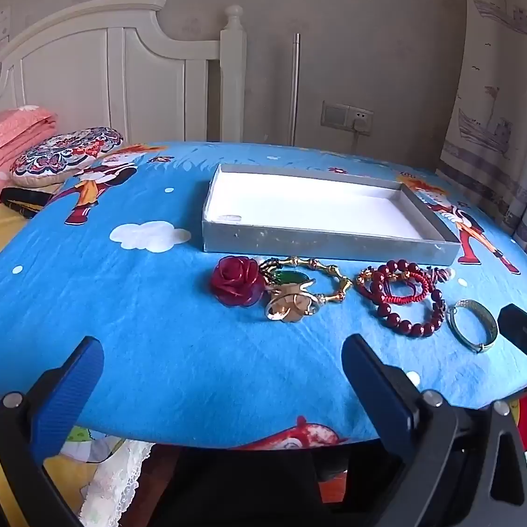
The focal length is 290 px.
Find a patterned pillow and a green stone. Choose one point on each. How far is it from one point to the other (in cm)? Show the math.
Patterned pillow: pixel (49, 162), depth ≈ 63.5 cm
Green stone: pixel (284, 276), depth ≈ 24.2 cm
Gap across the image ≈ 58.1 cm
Depth gap = 63.5 - 24.2 = 39.3 cm
Distance = sqrt(gap across the image^2 + depth gap^2) = sqrt(58.1^2 + 39.3^2) = 70.1 cm
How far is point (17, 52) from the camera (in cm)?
84.3
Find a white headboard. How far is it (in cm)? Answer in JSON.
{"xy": [98, 61], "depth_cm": 83.8}
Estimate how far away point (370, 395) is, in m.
0.08
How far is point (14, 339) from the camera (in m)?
0.18
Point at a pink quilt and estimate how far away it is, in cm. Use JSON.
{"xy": [2, 137], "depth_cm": 75.9}
